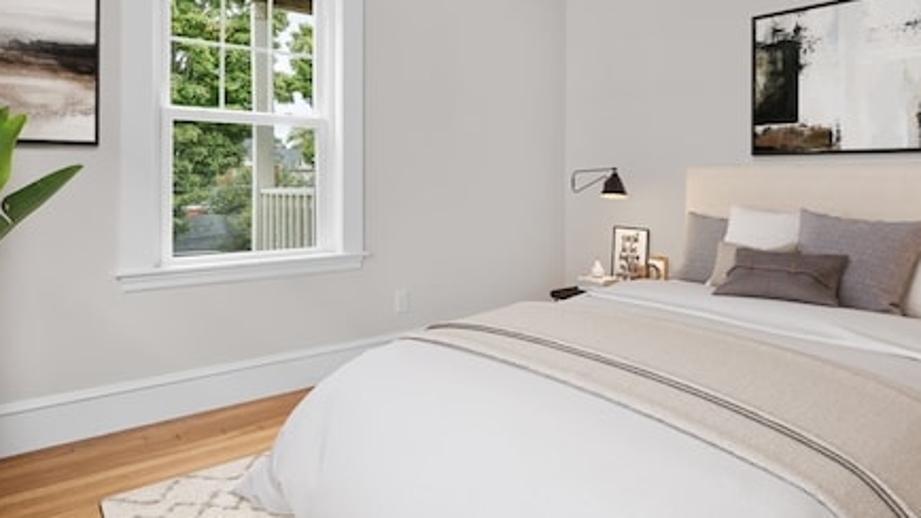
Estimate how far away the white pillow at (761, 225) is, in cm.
303.9
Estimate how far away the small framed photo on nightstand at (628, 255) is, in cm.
395.0
